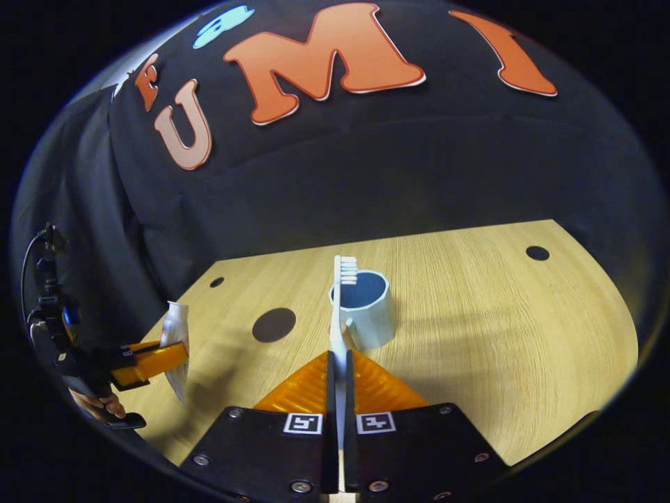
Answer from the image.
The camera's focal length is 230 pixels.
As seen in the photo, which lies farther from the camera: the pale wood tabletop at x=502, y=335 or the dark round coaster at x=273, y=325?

The dark round coaster is deeper.

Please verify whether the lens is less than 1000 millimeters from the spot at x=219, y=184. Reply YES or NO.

YES

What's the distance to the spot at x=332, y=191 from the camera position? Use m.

I'd say 0.477 meters.

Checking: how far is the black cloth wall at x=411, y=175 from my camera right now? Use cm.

It's roughly 40.7 centimeters from the lens.

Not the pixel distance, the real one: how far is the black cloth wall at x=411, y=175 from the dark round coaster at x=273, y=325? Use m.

Roughly 0.425 meters in a straight line.

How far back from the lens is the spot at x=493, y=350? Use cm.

That's 20.9 centimeters.

